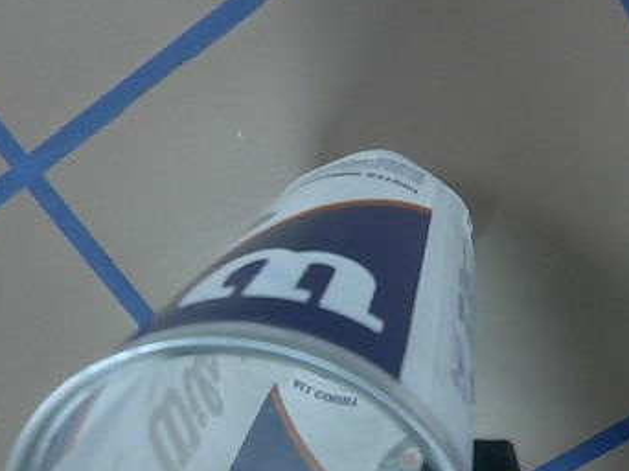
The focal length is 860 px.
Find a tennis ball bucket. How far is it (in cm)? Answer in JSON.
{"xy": [271, 420], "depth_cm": 22.5}
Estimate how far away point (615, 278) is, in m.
0.36
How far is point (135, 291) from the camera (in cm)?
37.6
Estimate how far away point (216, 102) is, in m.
0.35
